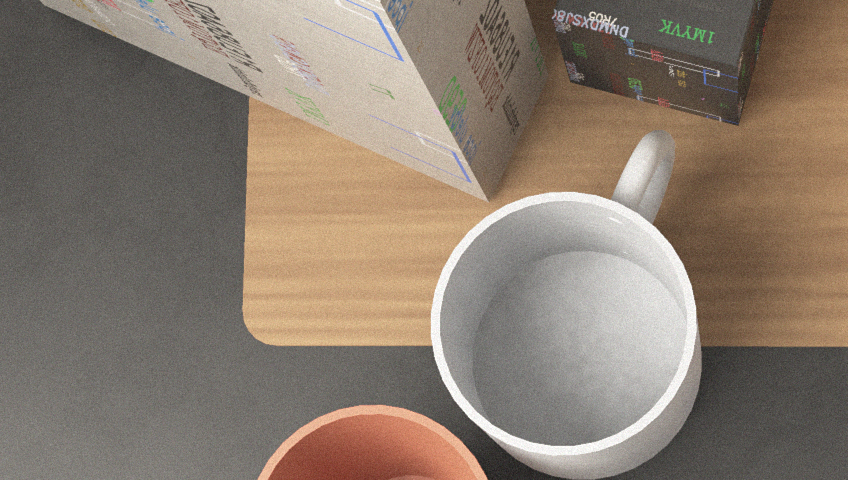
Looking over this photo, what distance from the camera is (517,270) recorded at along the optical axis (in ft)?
2.980

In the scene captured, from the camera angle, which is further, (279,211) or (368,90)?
(279,211)

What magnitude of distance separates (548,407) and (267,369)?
0.108m

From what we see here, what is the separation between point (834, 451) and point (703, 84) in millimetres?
144

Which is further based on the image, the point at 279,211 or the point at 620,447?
the point at 279,211

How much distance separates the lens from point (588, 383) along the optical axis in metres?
0.901

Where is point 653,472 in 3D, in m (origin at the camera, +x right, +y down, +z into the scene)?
(0.085, 0.086, 0.897)

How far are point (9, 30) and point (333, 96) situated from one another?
0.180m

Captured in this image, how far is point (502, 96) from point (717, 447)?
15.5 cm

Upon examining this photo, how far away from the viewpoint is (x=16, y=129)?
3.123 ft

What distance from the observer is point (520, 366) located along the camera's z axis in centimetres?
90.5

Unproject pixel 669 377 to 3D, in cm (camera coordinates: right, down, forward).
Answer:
(9.0, 5.1, 89.8)

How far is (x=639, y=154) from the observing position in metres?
0.828

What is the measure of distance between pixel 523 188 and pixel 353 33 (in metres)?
0.226

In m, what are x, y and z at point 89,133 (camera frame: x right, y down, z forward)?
(-0.130, -0.041, 0.948)

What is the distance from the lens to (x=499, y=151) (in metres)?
0.896

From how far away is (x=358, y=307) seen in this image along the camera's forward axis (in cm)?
92.1

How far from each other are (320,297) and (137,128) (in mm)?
100

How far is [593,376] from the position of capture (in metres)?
0.901

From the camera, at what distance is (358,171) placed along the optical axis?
3.052ft

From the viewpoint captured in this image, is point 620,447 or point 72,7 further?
point 72,7
